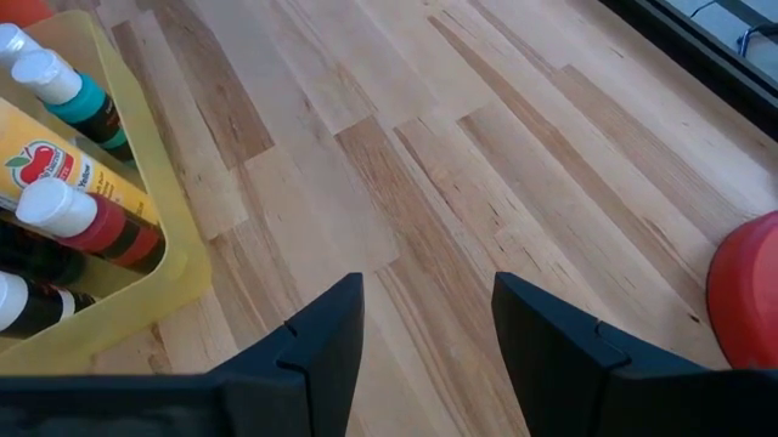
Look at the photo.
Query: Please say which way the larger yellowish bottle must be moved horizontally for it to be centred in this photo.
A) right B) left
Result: A) right
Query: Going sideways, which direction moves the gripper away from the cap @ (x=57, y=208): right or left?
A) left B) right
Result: B) right
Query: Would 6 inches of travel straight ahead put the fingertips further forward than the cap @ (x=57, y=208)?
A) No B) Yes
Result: B) Yes
